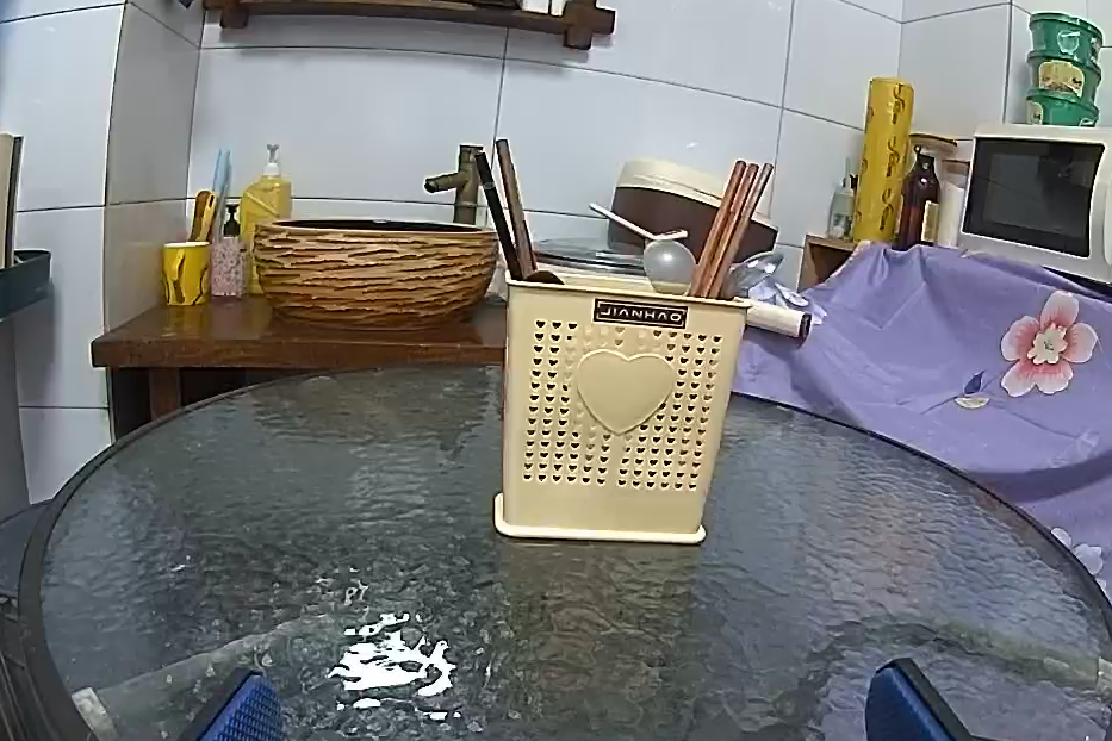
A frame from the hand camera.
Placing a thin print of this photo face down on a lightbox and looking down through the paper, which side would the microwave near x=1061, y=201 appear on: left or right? Left.
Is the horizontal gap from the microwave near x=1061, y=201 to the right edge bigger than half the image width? No.
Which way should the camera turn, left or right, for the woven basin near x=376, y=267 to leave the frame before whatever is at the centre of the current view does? Right.
